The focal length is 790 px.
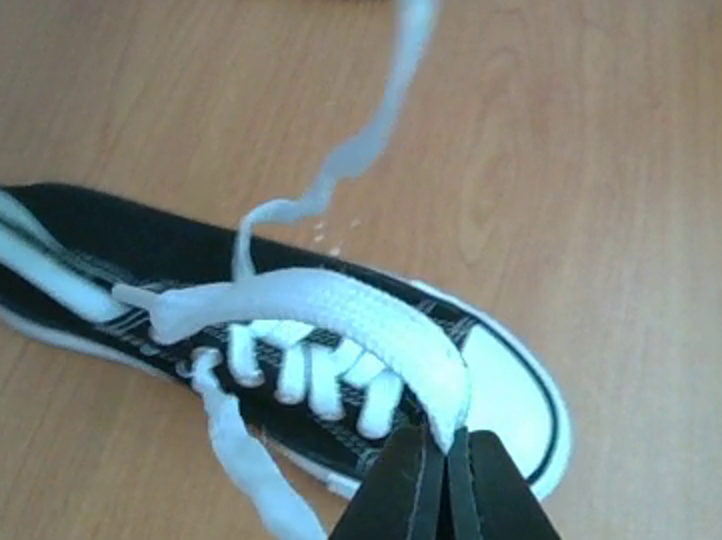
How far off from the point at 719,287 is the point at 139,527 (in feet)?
0.932

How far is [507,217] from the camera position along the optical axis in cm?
38.3

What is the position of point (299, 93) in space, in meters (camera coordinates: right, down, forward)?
(-0.031, -0.091, 0.400)

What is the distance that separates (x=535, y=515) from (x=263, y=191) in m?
0.319

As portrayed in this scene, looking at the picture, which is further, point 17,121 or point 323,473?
point 17,121

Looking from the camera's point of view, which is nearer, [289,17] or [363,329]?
[363,329]

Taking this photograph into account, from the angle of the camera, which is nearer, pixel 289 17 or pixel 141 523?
pixel 141 523

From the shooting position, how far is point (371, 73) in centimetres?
40.7

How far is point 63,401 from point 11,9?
0.205 meters

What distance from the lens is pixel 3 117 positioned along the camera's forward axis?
383 millimetres

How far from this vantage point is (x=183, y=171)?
379mm

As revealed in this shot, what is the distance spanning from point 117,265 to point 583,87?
0.256 metres

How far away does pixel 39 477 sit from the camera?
0.328 m

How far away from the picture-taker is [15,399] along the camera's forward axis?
33.8cm

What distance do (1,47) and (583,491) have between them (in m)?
0.348

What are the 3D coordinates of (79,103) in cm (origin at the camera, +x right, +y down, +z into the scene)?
(-13.6, -8.2, 38.9)

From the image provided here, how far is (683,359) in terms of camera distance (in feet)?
1.188

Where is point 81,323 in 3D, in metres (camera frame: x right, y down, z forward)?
(-0.106, 0.019, 0.312)

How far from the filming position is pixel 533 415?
305 millimetres

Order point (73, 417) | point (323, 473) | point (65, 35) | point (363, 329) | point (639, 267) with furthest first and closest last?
point (65, 35)
point (639, 267)
point (73, 417)
point (323, 473)
point (363, 329)

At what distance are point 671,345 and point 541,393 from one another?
0.305 ft

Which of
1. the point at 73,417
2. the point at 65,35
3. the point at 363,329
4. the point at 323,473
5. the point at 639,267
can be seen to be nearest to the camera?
the point at 363,329

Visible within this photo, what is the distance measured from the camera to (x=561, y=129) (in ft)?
1.321
